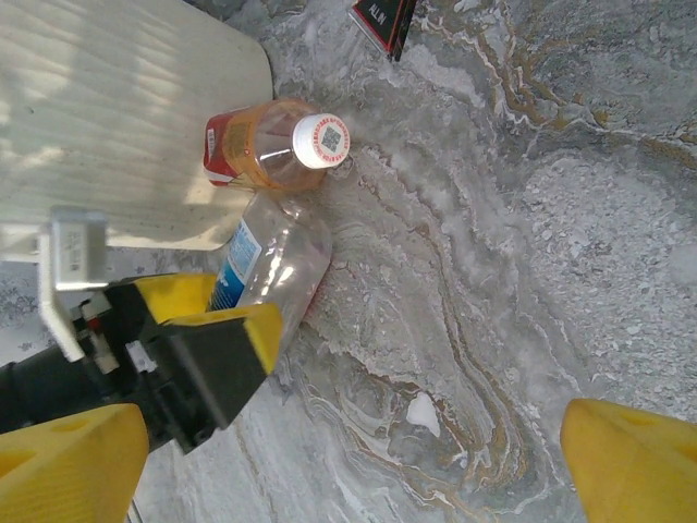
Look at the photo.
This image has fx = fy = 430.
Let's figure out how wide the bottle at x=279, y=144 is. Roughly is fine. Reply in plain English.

It measures about 54 mm.

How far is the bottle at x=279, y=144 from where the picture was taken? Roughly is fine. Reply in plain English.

Approximately 254 mm.

